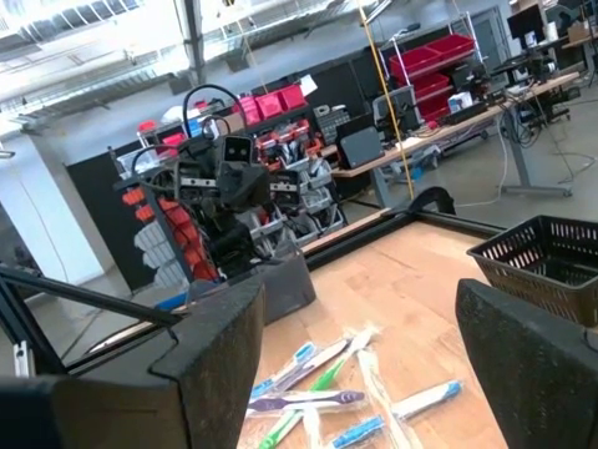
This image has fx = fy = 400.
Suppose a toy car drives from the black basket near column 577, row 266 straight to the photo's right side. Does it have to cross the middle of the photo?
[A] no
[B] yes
[A] no
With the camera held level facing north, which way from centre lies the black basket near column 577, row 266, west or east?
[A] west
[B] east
[B] east
